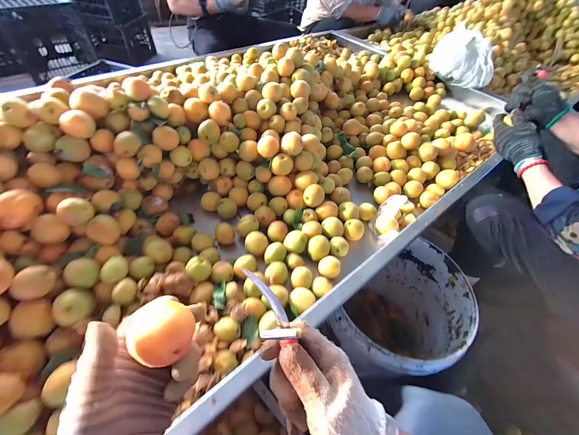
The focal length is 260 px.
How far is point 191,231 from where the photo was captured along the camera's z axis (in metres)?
0.526

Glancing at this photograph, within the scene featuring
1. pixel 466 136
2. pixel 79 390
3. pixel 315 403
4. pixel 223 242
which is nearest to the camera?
pixel 79 390

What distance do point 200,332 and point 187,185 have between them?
366 millimetres

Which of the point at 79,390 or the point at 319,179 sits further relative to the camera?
the point at 319,179

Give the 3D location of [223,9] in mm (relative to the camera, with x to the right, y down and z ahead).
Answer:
(-296, -934, 1182)

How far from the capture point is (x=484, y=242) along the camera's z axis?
1.918ft

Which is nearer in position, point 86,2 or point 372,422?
point 372,422

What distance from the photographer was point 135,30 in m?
1.815

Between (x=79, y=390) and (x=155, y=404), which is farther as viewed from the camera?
(x=155, y=404)

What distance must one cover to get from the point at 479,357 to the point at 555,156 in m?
0.636

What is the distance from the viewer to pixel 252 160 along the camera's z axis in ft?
1.975

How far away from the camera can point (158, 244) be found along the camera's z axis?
0.467 m

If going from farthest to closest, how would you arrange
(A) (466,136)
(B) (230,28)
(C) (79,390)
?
(B) (230,28)
(A) (466,136)
(C) (79,390)

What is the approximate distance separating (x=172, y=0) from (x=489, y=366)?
5.854 feet

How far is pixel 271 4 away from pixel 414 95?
1922 mm

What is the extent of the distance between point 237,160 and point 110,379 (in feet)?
1.641

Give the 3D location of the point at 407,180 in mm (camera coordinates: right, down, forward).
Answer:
(311, -98, 691)

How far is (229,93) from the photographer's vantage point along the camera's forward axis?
622 millimetres

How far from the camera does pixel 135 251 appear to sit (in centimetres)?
49.5

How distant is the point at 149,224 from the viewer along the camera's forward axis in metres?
0.526

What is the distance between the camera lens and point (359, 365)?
53.4 cm

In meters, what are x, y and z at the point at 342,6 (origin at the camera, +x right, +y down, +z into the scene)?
(0.278, -1.102, 1.370)

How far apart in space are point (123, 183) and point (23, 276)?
22.1 centimetres
